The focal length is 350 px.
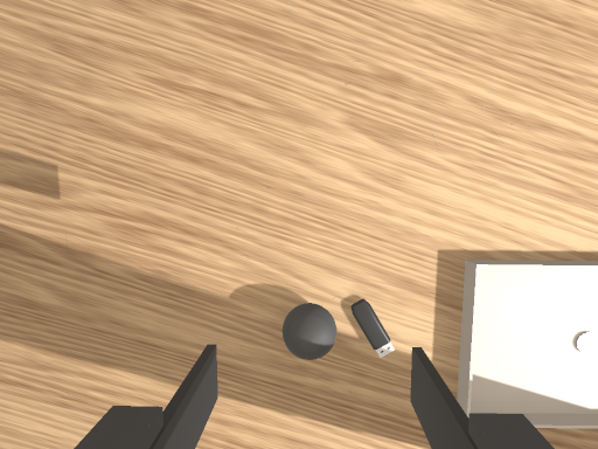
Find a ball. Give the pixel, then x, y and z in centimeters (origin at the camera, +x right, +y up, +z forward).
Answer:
(308, 331), at (0.7, -7.8, 25.7)

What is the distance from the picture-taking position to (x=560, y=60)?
27.7 centimetres

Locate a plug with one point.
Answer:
[371,327]

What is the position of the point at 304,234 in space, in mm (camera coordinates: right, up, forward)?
(4, -8, 292)

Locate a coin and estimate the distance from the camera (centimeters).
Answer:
[586, 343], 29.6 centimeters

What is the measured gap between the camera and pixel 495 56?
0.909 feet

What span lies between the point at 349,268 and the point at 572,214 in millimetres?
188

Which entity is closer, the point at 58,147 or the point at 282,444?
the point at 58,147

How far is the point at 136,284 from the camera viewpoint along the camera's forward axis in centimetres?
29.6

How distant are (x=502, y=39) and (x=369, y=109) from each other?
116 millimetres

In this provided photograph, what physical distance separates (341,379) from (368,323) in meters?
0.058

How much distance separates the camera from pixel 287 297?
29.7 cm

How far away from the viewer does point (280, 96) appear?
280mm

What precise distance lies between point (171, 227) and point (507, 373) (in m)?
0.309

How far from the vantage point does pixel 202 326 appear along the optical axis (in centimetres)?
30.0

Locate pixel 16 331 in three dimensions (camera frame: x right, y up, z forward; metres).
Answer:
(-0.240, -0.091, 0.300)

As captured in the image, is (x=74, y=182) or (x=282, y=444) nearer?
(x=74, y=182)

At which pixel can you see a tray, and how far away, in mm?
[529, 340], 298 mm

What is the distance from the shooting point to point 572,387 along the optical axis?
0.302 metres

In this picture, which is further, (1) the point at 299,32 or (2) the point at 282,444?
(2) the point at 282,444

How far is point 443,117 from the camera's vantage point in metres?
0.282
